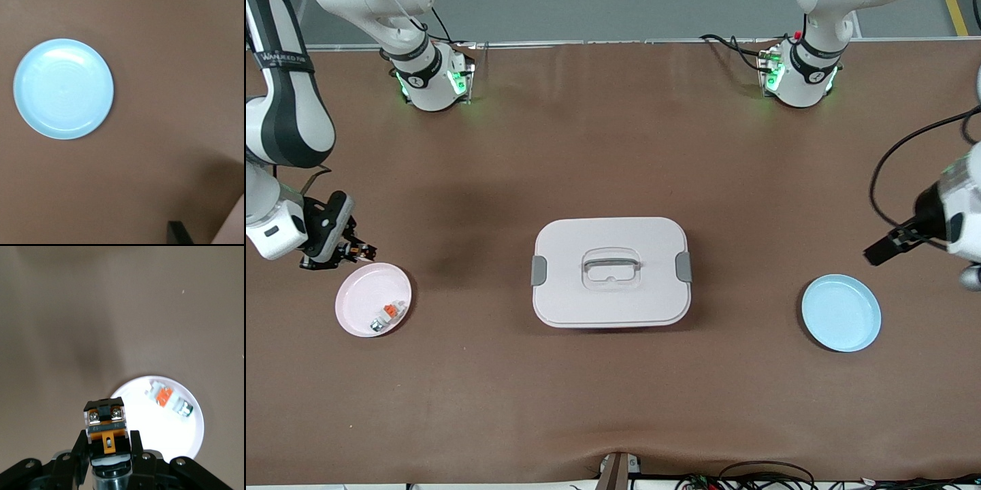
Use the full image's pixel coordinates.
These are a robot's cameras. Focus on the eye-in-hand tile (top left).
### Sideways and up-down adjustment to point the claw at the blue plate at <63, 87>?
left: 0.058 m; up: 0.103 m

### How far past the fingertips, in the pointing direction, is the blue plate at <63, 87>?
0.397 m

